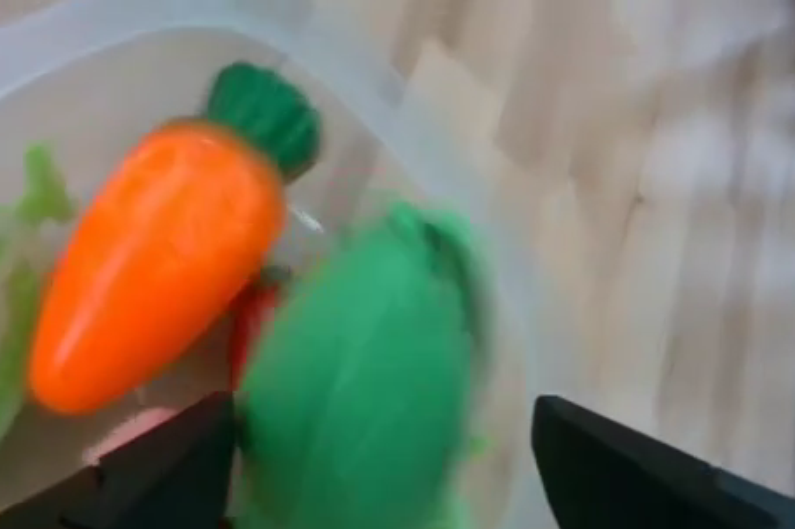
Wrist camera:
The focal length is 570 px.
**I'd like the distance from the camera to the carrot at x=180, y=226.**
Estimated at 5.1 in.

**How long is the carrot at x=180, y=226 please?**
About 3.8 in.

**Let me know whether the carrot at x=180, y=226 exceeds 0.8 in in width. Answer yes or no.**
Yes.

